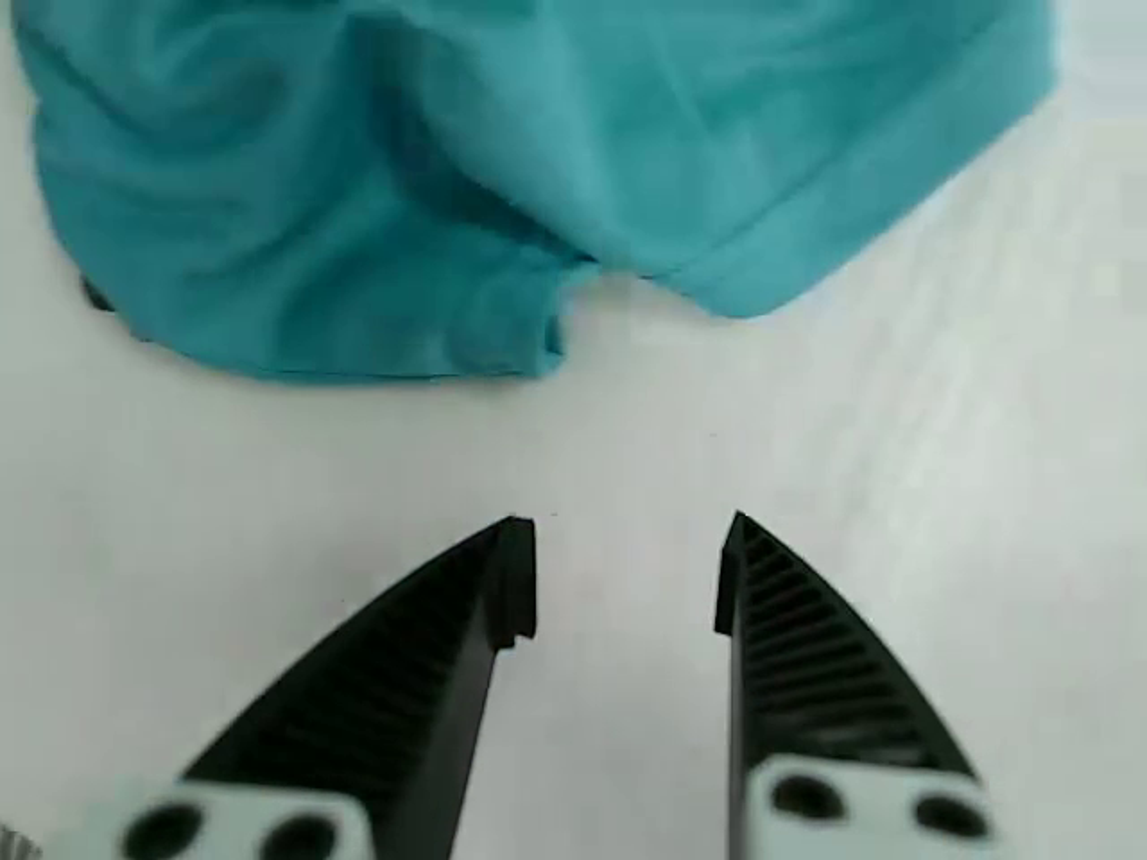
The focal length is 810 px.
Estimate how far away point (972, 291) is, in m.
0.175
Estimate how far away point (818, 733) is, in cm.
8.5
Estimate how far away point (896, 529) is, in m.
0.179
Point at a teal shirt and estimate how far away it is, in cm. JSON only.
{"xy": [504, 162], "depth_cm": 16.4}
